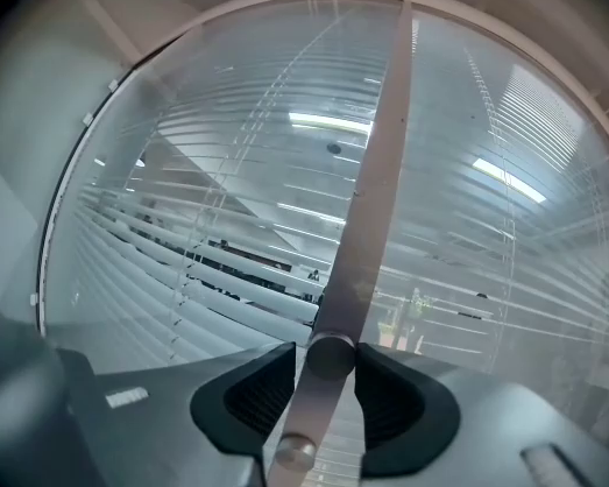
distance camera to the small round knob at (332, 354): 9.8 cm.
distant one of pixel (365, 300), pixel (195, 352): Pixel (195, 352).
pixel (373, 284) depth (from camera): 10.6 cm.
